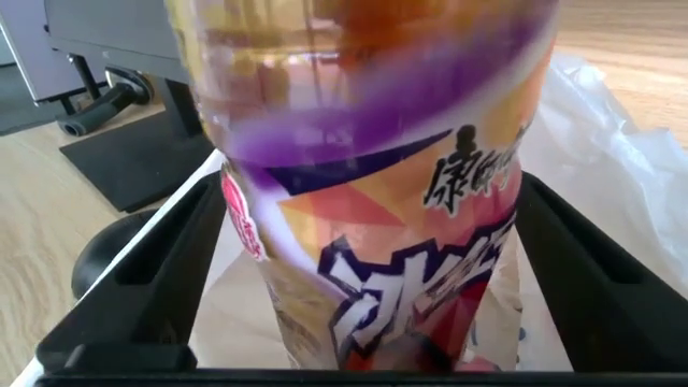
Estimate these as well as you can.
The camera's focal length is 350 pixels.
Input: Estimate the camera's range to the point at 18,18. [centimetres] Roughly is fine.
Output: ~70 centimetres
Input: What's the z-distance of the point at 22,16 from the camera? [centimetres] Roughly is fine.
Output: ~71 centimetres
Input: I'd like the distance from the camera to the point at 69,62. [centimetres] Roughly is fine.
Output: ~78 centimetres
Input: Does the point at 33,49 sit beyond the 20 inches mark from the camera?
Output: yes
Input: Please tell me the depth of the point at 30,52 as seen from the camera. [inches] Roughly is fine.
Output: ~29 inches
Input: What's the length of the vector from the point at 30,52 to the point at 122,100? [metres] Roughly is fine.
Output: ~0.46 metres
